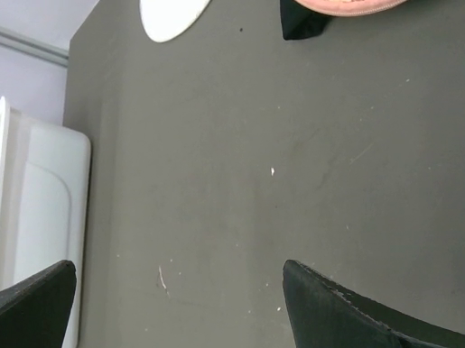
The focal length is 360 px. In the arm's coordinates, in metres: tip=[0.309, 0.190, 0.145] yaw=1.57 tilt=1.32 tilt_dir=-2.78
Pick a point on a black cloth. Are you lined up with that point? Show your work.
Black cloth: pixel (302, 22)
Going straight down, the gripper lands at: (347, 282)
Gap right in the picture ≈ 0.005 m, ignoring height (the point only appears left of the landing spot because of the viewpoint)
Gap up in the picture ≈ 0.182 m
Picture right, in the arm's axes = (cos(yaw), sin(yaw)) = (cos(1.57), sin(1.57)) = (0.001, 1.000)
Picture up, in the arm's axes = (-sin(yaw), cos(yaw)) = (-1.000, 0.001)
Move = gap right × picture right + gap up × picture up = 0.005 × (0.001, 1.000) + 0.182 × (-1.000, 0.001) = (-0.182, 0.005) m
Target = tip + move = (0.309, 0.190) + (-0.182, 0.005) = (0.127, 0.195) m
Distance to move = √((-0.182)² + 0.005²) = 0.182 m
Lined up (within 0.02 m)? 0.182 ≥ 0.02, so no
